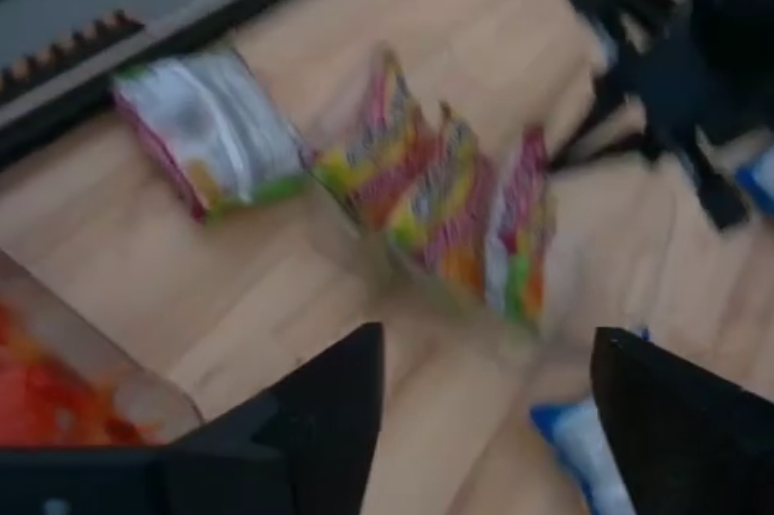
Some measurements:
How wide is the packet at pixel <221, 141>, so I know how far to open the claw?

roughly 0.095 m

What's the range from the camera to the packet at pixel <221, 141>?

About 0.377 m.

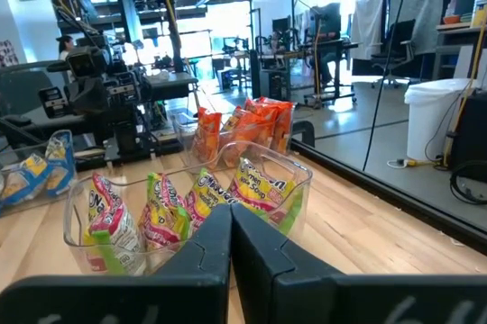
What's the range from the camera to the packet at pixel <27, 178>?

About 0.562 m.

